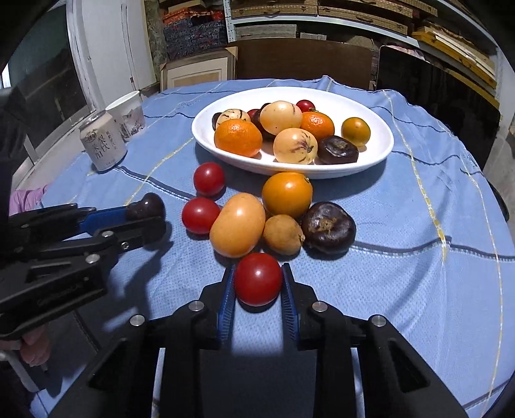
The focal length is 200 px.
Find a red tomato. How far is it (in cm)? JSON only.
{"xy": [258, 275], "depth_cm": 10.4}
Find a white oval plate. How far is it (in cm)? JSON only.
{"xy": [338, 108], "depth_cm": 26.9}
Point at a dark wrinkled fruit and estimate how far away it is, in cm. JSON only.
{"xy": [328, 227], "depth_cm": 13.0}
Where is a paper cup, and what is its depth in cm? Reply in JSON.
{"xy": [126, 109], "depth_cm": 24.9}
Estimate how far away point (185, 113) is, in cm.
33.7
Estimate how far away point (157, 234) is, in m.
0.129
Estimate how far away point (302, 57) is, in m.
0.856
